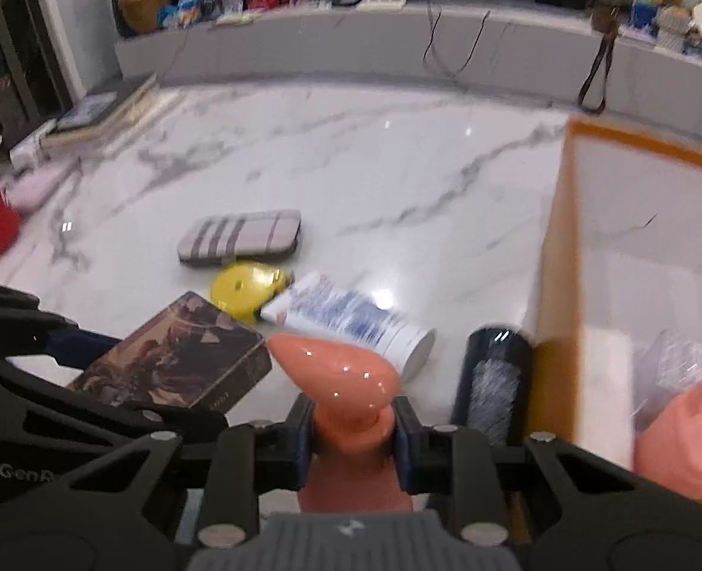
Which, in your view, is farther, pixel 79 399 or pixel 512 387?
pixel 512 387

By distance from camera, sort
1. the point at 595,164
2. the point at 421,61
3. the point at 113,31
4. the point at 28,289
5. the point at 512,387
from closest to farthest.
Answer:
1. the point at 512,387
2. the point at 595,164
3. the point at 28,289
4. the point at 421,61
5. the point at 113,31

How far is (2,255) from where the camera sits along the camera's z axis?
453mm

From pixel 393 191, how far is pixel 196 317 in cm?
27.6

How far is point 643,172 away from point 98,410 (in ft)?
1.163

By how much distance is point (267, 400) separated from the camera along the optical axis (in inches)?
10.95

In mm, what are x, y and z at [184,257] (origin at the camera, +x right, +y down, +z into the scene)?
(-140, -24, 362)

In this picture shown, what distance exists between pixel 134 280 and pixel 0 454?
0.333 metres

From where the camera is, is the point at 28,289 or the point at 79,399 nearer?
the point at 79,399

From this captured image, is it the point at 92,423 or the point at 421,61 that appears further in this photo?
the point at 421,61

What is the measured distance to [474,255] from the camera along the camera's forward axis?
353 mm

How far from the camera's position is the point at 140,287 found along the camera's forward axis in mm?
370

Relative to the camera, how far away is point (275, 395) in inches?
11.02

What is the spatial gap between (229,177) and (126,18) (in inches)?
90.35

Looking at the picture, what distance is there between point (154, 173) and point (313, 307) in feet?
1.169

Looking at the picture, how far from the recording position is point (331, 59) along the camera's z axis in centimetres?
176.3

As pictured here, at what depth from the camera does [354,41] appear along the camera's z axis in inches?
65.67

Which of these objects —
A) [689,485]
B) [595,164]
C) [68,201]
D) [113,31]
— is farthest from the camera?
[113,31]

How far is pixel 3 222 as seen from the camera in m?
0.445

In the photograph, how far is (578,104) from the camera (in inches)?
57.82

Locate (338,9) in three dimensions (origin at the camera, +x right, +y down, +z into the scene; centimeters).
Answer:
(-5.4, -116.1, 163.1)

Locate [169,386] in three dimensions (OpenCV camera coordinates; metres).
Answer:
(-0.074, 0.041, 0.170)

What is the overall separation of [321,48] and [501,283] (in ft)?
5.770
